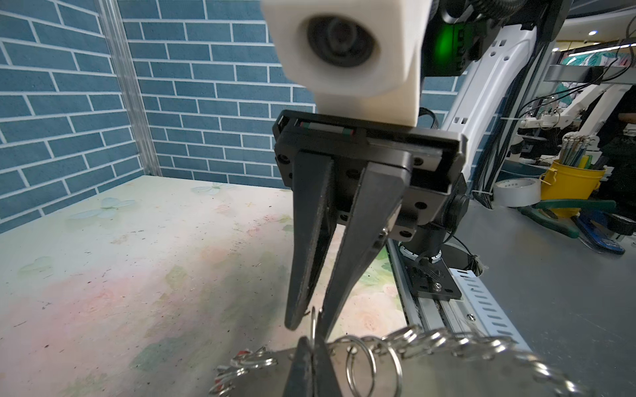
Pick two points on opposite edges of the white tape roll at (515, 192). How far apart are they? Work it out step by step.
True span ≈ 7.6 cm
Edges: (516, 178), (518, 207)
Span in pixels = √((518 − 516)² + (207 − 178)²) = 29 px
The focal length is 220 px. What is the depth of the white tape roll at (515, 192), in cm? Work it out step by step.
Depth = focal length × true span / span in pixels = 220 × 7.6 / 29 = 57.7 cm
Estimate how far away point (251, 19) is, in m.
0.540
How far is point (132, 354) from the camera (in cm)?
24.0
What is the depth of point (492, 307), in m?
0.317
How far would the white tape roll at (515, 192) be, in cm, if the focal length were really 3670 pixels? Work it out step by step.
Depth = focal length × true span / span in pixels = 3670 × 7.6 / 29 = 961.8 cm
